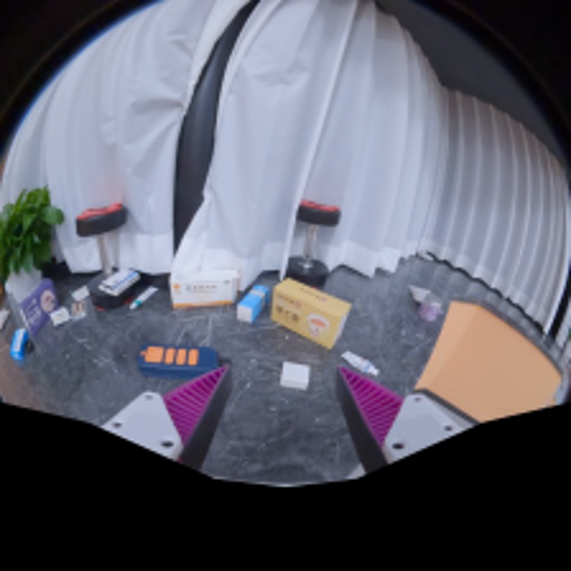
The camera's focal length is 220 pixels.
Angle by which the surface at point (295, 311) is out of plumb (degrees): 1°
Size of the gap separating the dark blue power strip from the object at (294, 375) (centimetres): 11.7 centimetres
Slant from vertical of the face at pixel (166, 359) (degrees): 87°
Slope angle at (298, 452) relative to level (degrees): 0°
